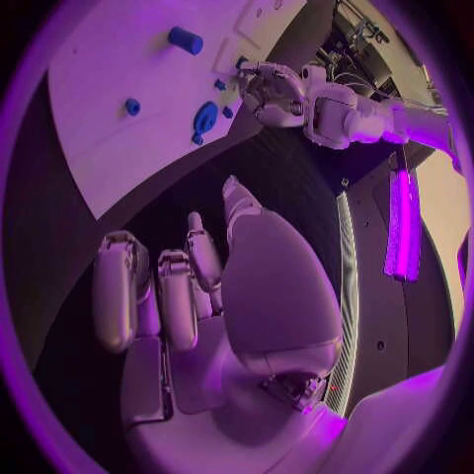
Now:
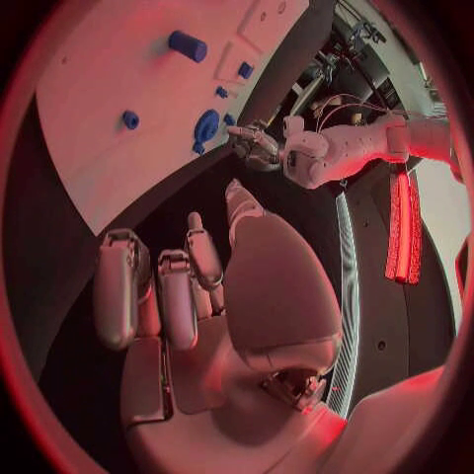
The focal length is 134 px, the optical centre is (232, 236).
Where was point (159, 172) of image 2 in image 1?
[159, 160]
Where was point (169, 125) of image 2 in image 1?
[169, 115]
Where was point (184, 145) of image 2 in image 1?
[183, 135]
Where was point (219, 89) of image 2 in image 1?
[218, 82]
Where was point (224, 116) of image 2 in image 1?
[223, 108]
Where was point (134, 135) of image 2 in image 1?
[136, 122]
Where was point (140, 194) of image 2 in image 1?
[141, 180]
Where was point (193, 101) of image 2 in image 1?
[192, 92]
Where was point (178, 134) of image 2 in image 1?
[177, 124]
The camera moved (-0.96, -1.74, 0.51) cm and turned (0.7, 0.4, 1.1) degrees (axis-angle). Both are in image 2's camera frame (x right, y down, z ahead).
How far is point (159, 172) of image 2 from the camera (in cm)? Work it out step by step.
Same point in image 1: (159, 160)
Lens distortion: too large to triangulate
Estimated depth ≈ 21.1 cm
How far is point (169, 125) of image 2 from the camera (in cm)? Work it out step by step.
Same point in image 1: (169, 115)
Lens distortion: too large to triangulate
Estimated depth ≈ 15.4 cm
